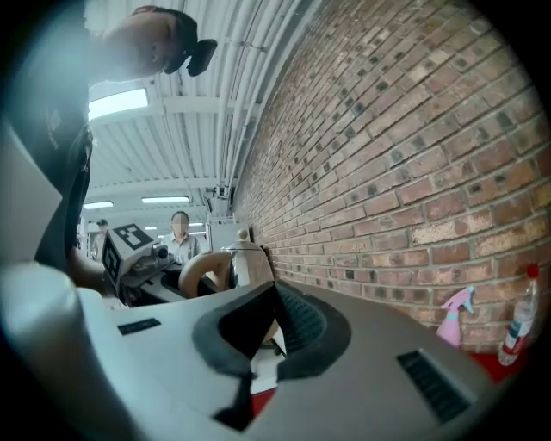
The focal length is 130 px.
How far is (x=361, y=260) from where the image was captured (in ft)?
1.340

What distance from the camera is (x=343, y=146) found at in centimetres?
43.9

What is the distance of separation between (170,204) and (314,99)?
4198 mm

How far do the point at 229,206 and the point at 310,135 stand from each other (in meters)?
3.195

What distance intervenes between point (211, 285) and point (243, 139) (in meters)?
1.761

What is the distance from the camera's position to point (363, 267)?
15.64 inches

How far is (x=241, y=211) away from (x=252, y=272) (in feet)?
7.865

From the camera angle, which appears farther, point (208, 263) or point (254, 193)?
point (254, 193)

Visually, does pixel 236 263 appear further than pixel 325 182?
No

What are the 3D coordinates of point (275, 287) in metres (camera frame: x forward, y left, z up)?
(0.099, 0.000, -0.057)

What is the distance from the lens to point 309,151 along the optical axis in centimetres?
62.2

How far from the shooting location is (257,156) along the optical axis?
4.574 ft

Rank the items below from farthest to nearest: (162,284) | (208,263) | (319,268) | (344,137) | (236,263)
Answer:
(319,268)
(344,137)
(236,263)
(208,263)
(162,284)

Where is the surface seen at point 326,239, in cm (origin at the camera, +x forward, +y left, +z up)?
(56.9, -24.0, -10.2)

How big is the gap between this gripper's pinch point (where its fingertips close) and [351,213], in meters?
0.451

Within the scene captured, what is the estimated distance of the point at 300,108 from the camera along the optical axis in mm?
626

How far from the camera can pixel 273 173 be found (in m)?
1.047

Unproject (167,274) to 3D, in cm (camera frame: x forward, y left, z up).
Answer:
(15.5, 16.3, -8.6)

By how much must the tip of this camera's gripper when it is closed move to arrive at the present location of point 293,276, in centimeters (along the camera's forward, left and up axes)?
(75.4, -13.7, -36.3)

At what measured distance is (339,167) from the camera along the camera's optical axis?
470 millimetres

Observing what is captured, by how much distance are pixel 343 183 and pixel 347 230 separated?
181 millimetres

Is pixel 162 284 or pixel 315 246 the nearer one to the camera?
pixel 162 284

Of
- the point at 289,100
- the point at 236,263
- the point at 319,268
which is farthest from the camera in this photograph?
the point at 289,100

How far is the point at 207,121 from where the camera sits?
56.96 inches

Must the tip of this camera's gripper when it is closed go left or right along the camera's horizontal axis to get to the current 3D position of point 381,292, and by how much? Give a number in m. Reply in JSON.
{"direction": "right", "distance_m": 0.364}

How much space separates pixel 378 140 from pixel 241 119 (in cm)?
145.0

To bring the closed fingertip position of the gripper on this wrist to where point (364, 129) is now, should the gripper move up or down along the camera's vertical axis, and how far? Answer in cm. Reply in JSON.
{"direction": "up", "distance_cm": 35.6}
